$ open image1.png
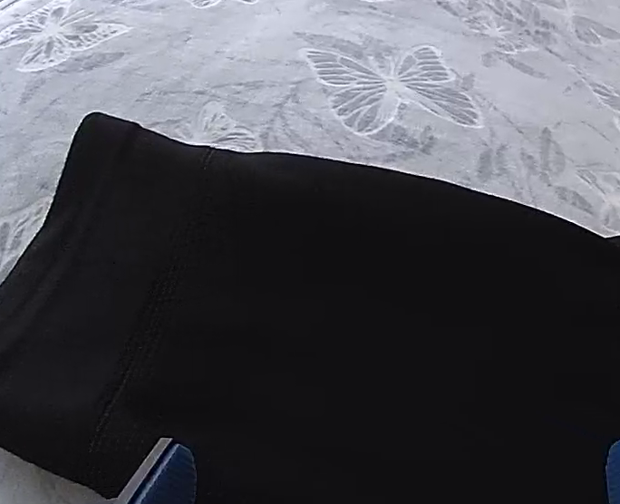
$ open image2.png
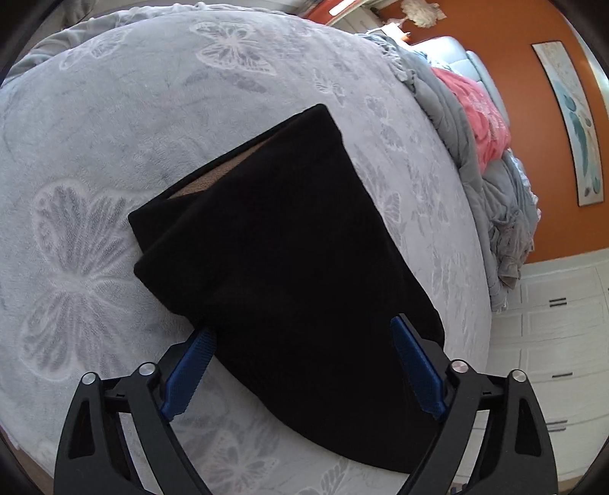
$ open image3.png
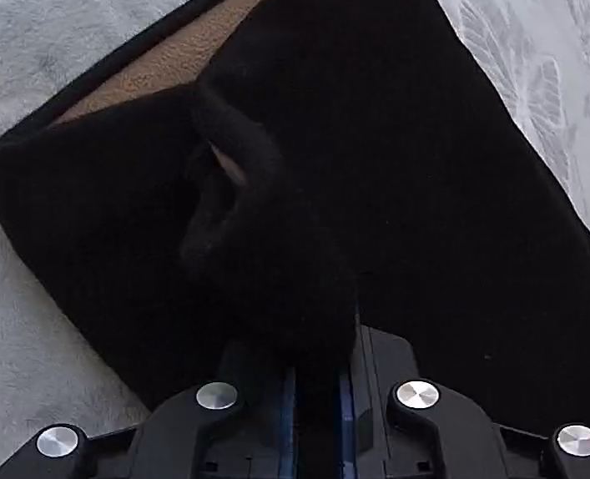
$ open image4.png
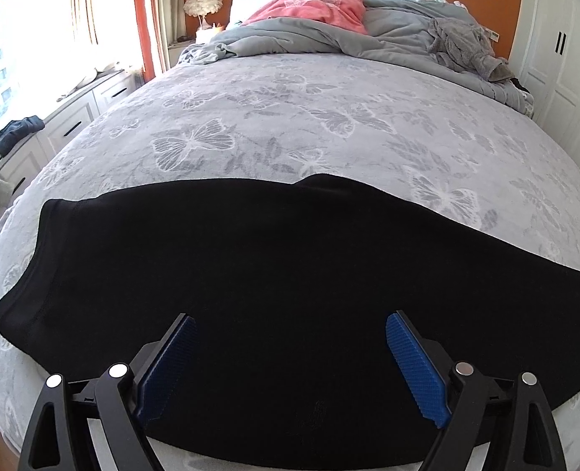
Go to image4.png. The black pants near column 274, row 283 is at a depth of 18.4 cm.
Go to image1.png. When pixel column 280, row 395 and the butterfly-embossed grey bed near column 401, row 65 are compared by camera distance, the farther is the butterfly-embossed grey bed near column 401, row 65.
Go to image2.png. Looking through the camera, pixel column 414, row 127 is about 49.8 cm away.
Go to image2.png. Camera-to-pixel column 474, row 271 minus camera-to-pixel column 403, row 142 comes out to 35.7 cm.
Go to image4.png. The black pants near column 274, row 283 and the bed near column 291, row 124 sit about 27.9 cm from each other.
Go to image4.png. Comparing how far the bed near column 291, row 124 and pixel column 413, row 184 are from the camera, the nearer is pixel column 413, row 184.
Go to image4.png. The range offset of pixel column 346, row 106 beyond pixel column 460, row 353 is 28.9 cm.
